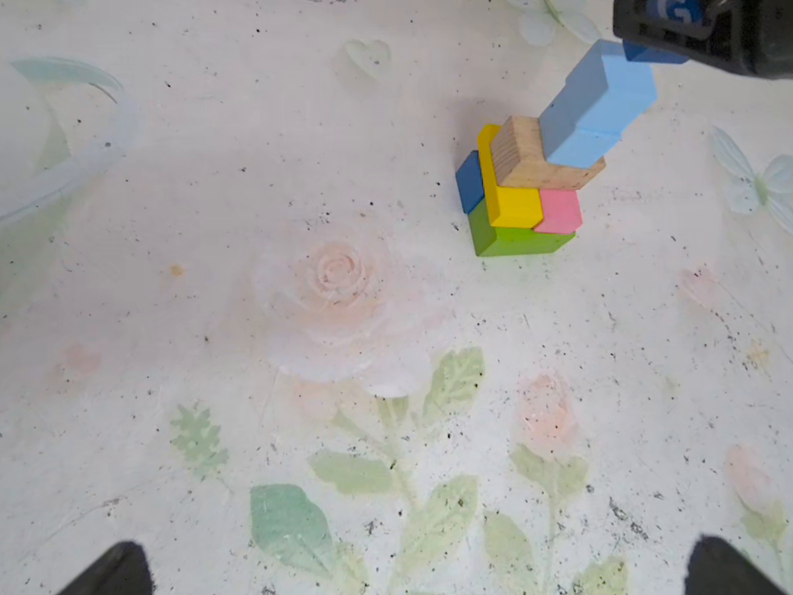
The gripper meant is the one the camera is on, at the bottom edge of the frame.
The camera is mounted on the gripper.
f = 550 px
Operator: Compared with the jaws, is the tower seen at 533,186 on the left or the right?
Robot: right
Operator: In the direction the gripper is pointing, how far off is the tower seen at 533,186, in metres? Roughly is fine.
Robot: roughly 0.26 m
